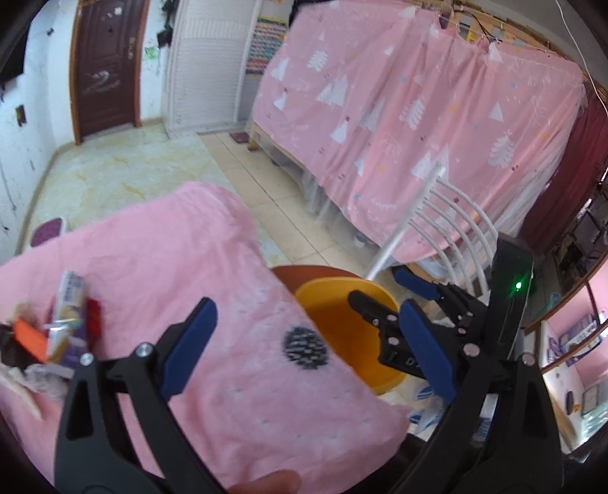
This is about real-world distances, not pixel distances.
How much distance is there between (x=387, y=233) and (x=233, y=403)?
114.4 cm

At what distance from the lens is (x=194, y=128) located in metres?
2.041

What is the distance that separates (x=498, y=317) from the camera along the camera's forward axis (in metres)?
0.106

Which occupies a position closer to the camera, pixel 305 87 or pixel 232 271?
pixel 232 271

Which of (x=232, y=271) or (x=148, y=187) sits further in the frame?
(x=148, y=187)

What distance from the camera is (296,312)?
0.245 meters

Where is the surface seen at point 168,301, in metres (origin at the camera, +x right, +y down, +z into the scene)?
(-0.142, 0.063, 0.205)

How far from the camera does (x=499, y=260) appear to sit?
0.106m

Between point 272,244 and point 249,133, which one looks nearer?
point 272,244

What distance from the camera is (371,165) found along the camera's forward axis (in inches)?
46.11

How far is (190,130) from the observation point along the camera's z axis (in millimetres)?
2034

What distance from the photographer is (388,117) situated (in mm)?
1056

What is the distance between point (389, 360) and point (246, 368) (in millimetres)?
125

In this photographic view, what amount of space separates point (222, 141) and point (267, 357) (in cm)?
228.2

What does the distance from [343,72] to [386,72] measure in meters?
0.286

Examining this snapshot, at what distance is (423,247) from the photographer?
1028 mm

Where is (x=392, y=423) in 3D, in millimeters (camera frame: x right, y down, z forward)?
(83, 178, 165)

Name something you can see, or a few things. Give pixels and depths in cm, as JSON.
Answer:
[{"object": "pink curtain", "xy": [418, 114], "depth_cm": 97.7}]
